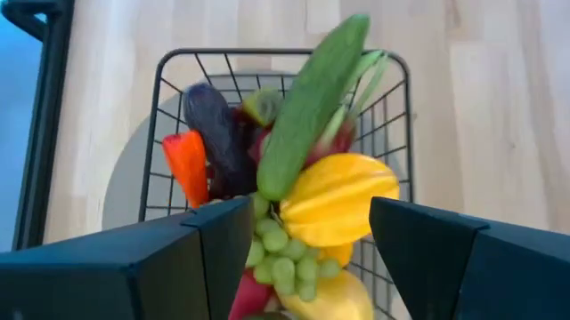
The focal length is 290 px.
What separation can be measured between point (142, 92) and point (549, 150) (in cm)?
52.5

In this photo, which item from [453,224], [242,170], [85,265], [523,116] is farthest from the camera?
[523,116]

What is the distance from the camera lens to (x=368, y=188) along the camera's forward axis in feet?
0.701

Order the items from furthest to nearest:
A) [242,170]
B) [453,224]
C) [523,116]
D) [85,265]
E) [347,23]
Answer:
[523,116] → [242,170] → [347,23] → [453,224] → [85,265]

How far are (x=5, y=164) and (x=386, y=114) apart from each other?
49.1cm

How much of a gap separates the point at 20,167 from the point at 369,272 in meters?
0.444

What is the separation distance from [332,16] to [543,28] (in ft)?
0.933

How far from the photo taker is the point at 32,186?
35.2 centimetres

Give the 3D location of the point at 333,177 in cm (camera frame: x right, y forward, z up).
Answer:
(3.5, 22.2, -1.1)

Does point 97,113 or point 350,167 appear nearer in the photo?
point 350,167

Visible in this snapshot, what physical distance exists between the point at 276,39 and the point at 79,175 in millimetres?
315

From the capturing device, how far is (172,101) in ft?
1.254

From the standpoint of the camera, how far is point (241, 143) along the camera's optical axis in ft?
0.842

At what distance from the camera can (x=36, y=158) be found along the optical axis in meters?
0.359

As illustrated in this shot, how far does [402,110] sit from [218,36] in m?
0.270

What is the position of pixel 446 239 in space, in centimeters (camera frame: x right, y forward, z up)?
(4.1, 7.4, -2.0)

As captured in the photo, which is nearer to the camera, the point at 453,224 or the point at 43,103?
the point at 453,224

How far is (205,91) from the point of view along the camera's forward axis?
261mm

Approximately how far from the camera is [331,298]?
0.753 ft

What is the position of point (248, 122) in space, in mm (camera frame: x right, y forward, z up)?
(-35, 257, 37)

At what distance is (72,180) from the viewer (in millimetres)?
364

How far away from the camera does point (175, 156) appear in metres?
0.239

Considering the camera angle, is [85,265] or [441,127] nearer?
[85,265]
